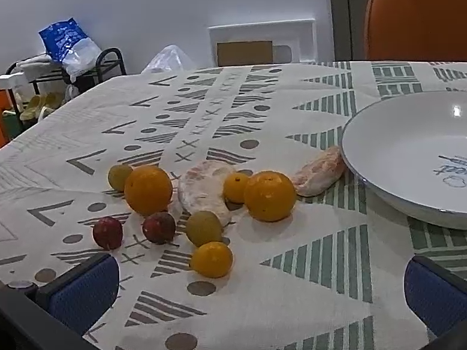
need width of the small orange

Approximately 2.9 centimetres.

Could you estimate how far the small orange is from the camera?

Approximately 28.6 centimetres.

